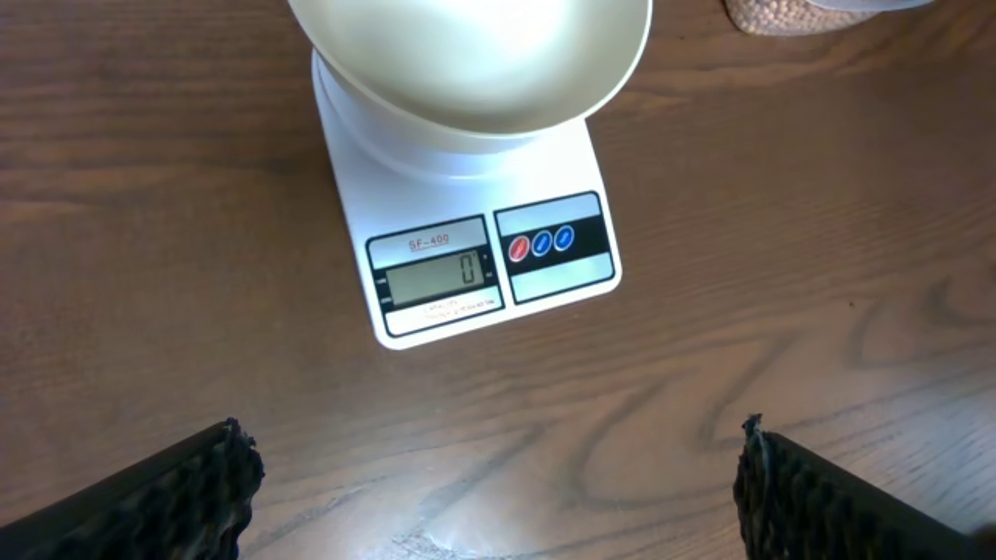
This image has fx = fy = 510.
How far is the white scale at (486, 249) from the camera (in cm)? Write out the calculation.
Physical size ≈ 15.0 cm
Edge pixels: (342, 206), (590, 144)
Size in the image = √((590 − 342)² + (206 − 144)²) = 256 px
Depth = focal length × physical size / size in the image = 510 × 15.0 / 256 = 29.9 cm
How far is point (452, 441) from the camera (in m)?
0.287
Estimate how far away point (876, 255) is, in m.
0.386
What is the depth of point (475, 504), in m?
0.285
